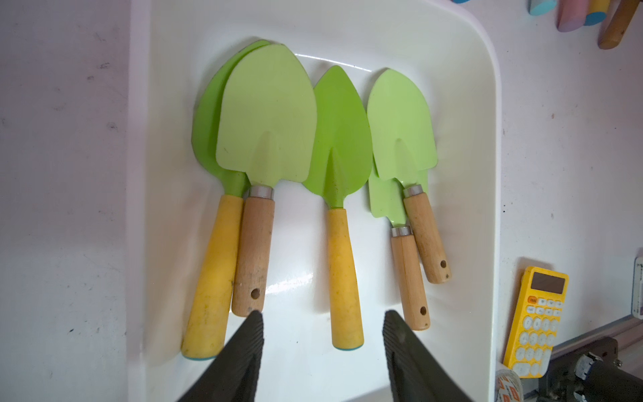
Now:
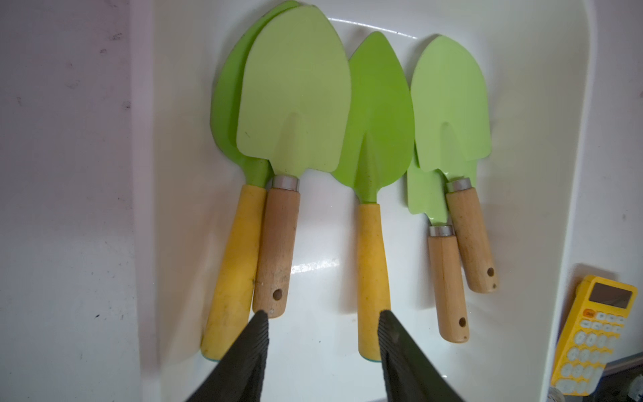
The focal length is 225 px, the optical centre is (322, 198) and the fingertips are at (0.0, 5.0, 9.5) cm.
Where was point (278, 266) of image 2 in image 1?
[256, 267]
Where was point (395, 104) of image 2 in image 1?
[354, 124]
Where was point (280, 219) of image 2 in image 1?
[256, 224]
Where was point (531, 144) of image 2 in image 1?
[465, 155]
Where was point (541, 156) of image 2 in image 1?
[473, 165]
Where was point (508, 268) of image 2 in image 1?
[457, 260]
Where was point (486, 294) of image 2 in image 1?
[441, 284]
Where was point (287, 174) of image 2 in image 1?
[263, 184]
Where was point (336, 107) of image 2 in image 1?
[304, 126]
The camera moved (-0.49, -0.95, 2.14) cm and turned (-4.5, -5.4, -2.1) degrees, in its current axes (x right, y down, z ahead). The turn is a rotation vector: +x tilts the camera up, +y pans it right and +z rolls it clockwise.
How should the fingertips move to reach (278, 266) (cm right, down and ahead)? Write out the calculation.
Same point in image 1: (256, 267)
Lens distortion: small
Corrected for the turn = (256, 267) rotated by (4.5, 5.4, 2.1) degrees = (278, 245)
Disparity in y = 245 - 266 = -21 px
Pixels from centre = 245 - 198 = 47 px
Depth = (focal length * move down - pixels from centre * move ahead) / disparity = (225 * (-0.95) - 47 * 2.14) / (-21) = (-213.75 - 100.58) / (-21) = -314.33 / (-21) = 15.0 cm
Right of the camera: about -2.9 cm
Down from the camera: about 4.3 cm
Offset = (right, down, depth) - fingertips = (-2.9, 4.3, 15.0) - (0.0, 5.0, 9.5) = (-2.9, -0.7, 5.5) cm
Between the fingers? no
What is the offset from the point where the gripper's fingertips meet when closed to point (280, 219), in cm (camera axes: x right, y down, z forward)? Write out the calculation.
Same point in image 1: (256, 224)
Lens distortion: small
Corrected for the turn = (256, 224) rotated by (4.5, 5.4, 2.1) degrees = (278, 204)
Disparity in y = 204 - 219 = -15 px
Pixels from centre = 204 - 198 = 6 px
Depth = (focal length * move down - pixels from centre * move ahead) / disparity = (225 * (-0.95) - 6 * 2.14) / (-15) = (-213.75 - 12.84) / (-15) = -226.59 / (-15) = 15.1 cm
Right of the camera = (x - centre x) * depth / focal length = (280 - 322) * 15.1 / 225 = -2.8 cm
Down from the camera = (y - centre y) * depth / focal length = (219 - 198) * 15.1 / 225 = 1.4 cm
Offset = (right, down, depth) - fingertips = (-2.8, 1.4, 15.1) - (0.0, 5.0, 9.5) = (-2.8, -3.6, 5.6) cm
Between the fingers? no
